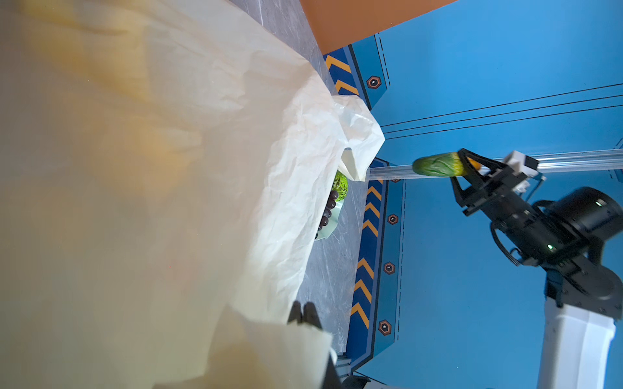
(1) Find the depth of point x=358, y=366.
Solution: 0.767m.
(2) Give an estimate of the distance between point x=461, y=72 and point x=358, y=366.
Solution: 0.934m.
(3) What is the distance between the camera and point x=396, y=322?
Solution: 0.777m.
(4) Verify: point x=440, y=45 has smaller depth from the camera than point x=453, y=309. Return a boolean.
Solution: True
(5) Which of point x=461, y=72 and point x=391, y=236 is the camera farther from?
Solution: Point x=391, y=236.
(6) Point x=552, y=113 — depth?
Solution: 0.635m.
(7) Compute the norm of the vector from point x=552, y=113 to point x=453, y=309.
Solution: 0.625m.
